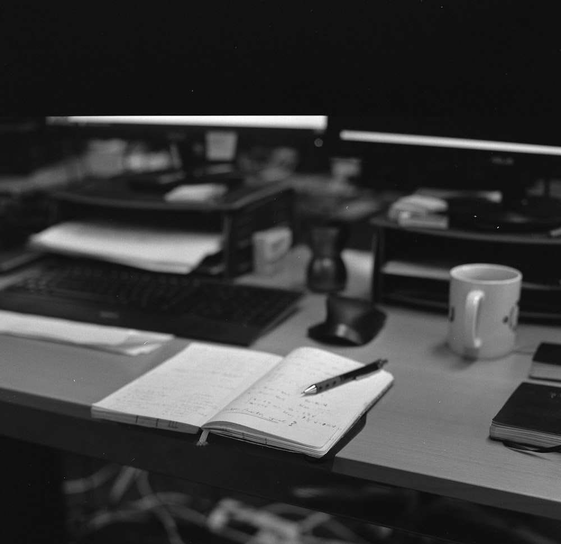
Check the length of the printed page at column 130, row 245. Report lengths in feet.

0.9ft, roughly.

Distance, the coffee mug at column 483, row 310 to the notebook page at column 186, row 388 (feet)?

I'd say 1.1ft.

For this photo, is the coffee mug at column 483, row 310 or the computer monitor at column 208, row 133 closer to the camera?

The coffee mug, by the look of it.

